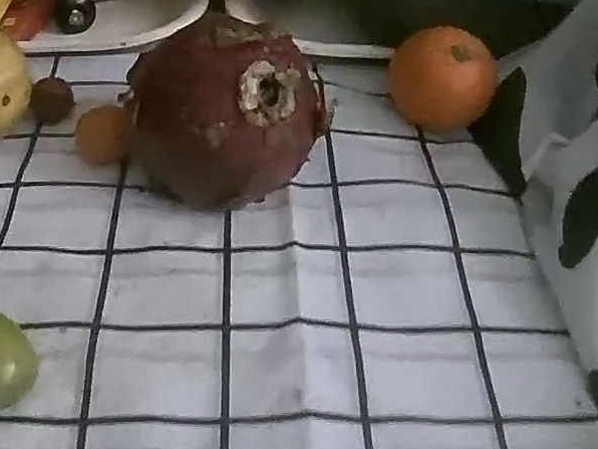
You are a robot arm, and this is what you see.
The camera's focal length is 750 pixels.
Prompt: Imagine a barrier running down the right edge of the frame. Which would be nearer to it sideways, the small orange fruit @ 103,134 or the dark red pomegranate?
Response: the dark red pomegranate

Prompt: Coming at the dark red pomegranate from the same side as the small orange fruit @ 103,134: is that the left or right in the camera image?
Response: left

